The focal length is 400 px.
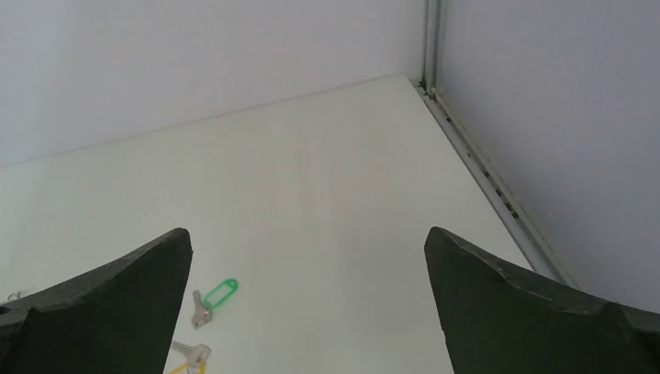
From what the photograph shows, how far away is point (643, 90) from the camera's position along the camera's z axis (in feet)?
1.112

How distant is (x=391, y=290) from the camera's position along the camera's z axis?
1.518 feet

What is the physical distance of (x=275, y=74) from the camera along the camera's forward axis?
0.722 m

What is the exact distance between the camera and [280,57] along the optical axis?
2.293 ft

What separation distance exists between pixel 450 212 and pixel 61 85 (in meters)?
0.661

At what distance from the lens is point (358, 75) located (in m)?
0.758

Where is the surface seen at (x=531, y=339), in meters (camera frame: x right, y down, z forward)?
(0.040, 0.031, 0.080)

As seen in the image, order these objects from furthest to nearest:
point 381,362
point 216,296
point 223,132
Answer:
point 223,132 > point 216,296 > point 381,362

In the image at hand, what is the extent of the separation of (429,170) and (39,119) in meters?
0.681

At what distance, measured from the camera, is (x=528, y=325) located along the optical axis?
8.1 cm

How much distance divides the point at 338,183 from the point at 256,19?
0.304m

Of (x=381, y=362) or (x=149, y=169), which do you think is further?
(x=149, y=169)

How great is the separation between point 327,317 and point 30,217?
527 millimetres

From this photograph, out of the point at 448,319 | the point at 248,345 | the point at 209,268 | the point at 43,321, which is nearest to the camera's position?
the point at 43,321

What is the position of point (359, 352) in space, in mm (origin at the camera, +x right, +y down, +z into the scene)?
(31, 175, 417)

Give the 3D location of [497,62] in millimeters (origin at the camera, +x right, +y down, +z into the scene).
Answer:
(225, -168, 541)

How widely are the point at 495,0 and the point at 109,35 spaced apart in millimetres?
571

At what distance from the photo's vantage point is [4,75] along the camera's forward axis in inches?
24.29

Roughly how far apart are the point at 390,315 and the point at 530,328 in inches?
14.95

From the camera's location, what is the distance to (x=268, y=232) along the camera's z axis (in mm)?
542

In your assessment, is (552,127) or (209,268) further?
(209,268)

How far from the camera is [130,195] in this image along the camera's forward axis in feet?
2.057
